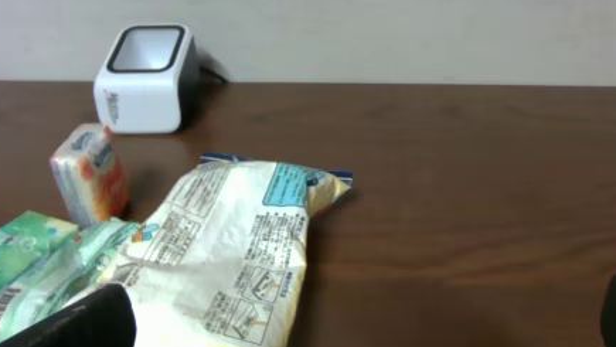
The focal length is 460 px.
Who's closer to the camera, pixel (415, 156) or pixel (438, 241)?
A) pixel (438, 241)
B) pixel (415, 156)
A) pixel (438, 241)
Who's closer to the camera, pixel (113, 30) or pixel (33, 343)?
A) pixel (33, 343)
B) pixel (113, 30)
A) pixel (33, 343)
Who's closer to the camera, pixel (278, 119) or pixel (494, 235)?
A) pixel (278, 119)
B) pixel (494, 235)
B) pixel (494, 235)
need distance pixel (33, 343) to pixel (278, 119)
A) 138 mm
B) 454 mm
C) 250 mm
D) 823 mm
B) 454 mm
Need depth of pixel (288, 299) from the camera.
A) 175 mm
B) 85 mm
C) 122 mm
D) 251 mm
D) 251 mm
